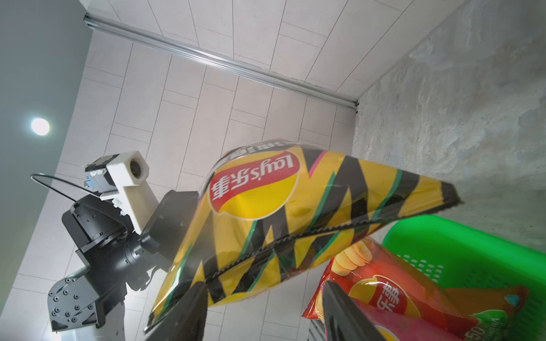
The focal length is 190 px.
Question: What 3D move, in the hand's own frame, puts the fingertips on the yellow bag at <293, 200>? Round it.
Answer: The fingertips will meet the yellow bag at <293, 200> after a gripper-frame move of 1 centimeter to the right, 4 centimeters up and 2 centimeters forward.

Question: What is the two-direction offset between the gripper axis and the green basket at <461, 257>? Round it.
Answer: Aligning the claw with the green basket at <461, 257> in gripper coordinates takes 26 centimeters to the right and 11 centimeters down.

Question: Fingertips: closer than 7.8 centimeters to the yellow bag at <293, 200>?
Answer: Yes.

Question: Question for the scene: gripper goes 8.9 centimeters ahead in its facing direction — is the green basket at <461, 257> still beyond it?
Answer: Yes.

